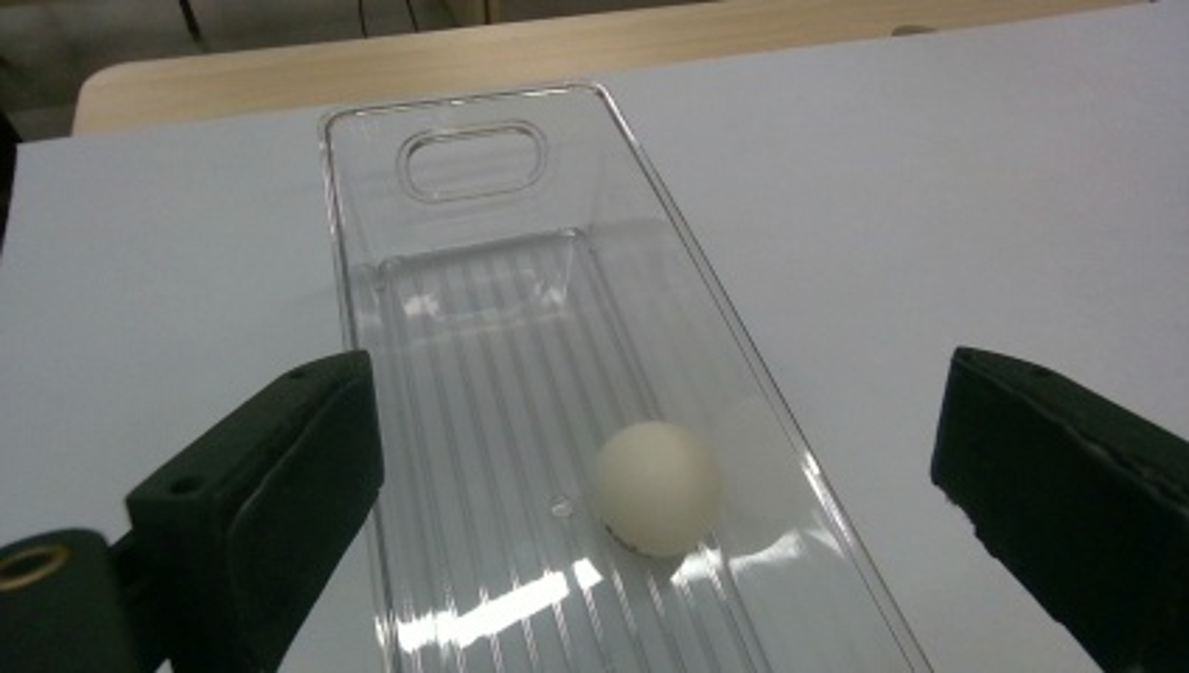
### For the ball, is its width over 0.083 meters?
no

